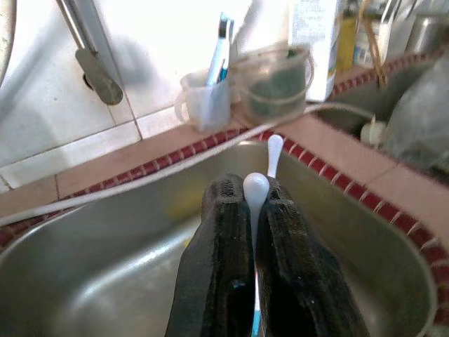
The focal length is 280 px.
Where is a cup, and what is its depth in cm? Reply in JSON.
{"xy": [206, 104], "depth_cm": 41.0}
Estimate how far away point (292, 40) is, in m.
0.441
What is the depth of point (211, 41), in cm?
43.1
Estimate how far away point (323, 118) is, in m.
0.497
